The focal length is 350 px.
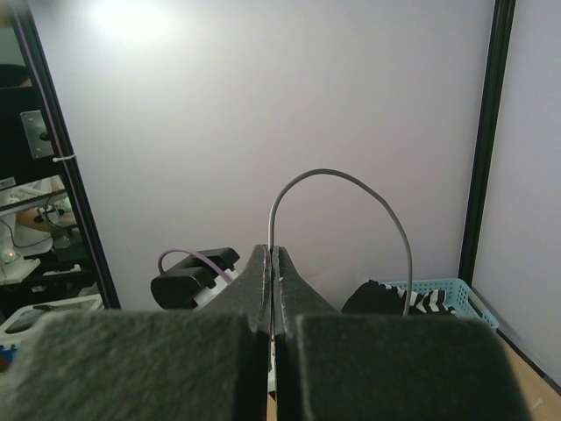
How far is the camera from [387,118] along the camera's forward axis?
2.774 ft

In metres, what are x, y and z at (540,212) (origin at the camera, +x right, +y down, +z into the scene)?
(0.562, 0.001, 0.756)

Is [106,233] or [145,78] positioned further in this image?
[106,233]

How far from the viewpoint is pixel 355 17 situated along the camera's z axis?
751 mm

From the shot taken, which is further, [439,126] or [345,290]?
[345,290]

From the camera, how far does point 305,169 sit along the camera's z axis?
86.7 cm

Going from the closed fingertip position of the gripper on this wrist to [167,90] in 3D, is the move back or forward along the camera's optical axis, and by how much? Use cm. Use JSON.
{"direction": "forward", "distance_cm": 60.8}

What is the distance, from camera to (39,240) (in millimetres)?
1382

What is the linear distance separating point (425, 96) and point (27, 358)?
0.935 meters

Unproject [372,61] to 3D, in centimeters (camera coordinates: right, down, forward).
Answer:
(19.9, -34.9, 79.1)

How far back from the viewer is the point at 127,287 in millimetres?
926

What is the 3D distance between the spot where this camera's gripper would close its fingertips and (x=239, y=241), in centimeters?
78.0

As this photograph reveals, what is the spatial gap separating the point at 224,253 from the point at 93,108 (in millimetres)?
503

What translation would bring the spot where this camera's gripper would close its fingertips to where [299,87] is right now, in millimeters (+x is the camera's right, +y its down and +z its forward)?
(35, -307, 641)

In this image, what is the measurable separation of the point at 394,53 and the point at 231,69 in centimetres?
37.5

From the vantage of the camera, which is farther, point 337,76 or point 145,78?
point 337,76

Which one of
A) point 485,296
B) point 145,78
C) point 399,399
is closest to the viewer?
point 399,399

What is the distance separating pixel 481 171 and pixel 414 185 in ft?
0.594

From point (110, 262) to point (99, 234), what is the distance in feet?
0.272

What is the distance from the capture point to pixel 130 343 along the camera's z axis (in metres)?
0.031

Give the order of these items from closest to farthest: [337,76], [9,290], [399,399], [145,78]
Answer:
[399,399]
[145,78]
[337,76]
[9,290]

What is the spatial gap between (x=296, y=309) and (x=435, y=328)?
0.050 m

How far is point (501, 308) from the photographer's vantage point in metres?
0.922

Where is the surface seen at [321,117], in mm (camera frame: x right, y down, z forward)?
(83, -229, 823)

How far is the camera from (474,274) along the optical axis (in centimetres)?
102.4

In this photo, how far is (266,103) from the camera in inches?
31.27

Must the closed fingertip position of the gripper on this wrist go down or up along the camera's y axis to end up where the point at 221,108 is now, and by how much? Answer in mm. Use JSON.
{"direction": "up", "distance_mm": 257}
